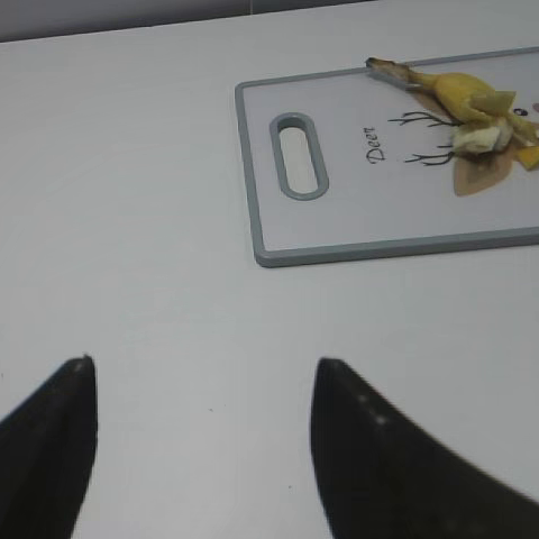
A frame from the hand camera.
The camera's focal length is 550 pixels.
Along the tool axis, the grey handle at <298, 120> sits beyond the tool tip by 0.413 meters.
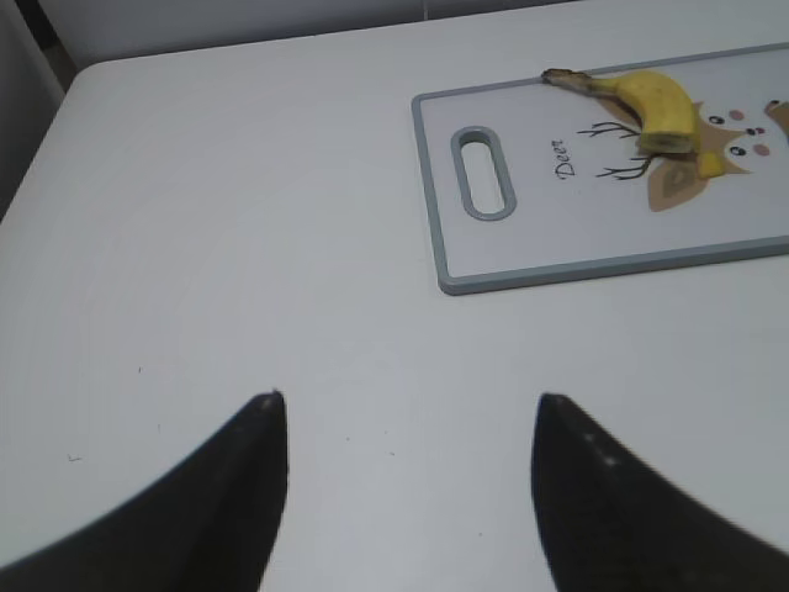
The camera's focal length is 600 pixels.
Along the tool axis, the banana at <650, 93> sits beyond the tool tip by 0.400 meters.
